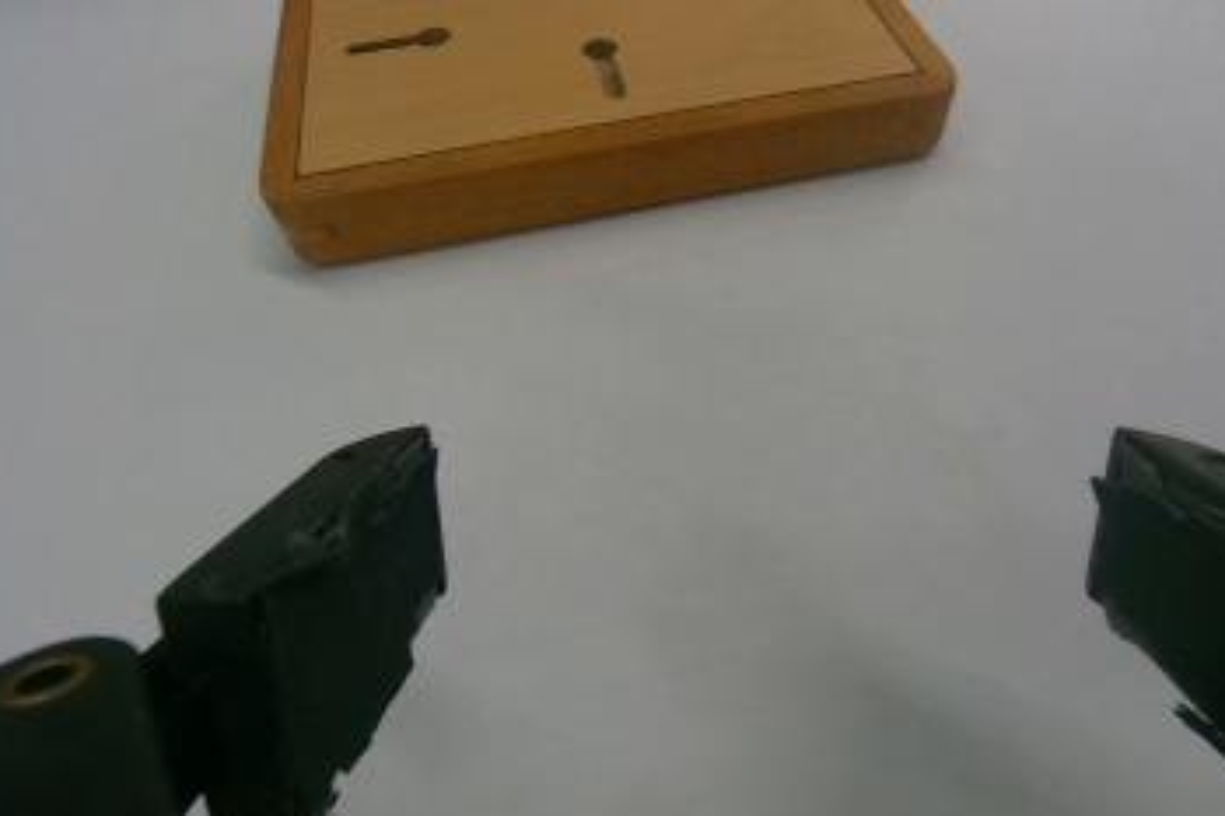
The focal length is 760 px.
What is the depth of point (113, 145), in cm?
22.0
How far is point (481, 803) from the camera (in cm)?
12.3
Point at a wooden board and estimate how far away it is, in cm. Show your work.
Position in the image: (467, 134)
Endpoints: (267, 131), (939, 131)
Apparent size = 939 - 267 = 672 px
Real size ~ 17.3 cm
Depth = focal length * real size / apparent size = 760 * 17.3 / 672 = 19.6 cm
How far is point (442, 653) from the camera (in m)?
0.137
